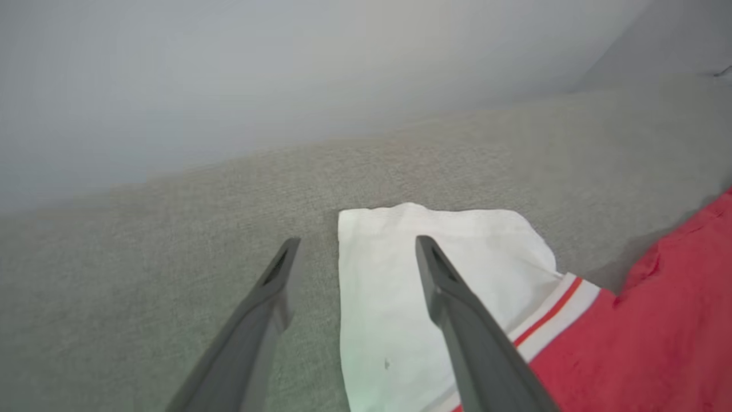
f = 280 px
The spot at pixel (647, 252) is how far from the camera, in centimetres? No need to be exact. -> 22 centimetres
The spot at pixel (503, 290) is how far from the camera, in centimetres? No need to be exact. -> 19 centimetres
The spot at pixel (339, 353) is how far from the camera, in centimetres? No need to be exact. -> 16 centimetres
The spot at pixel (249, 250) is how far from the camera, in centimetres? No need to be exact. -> 19 centimetres
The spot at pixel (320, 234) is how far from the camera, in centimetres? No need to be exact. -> 20 centimetres
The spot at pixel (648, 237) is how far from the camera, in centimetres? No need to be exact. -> 23 centimetres
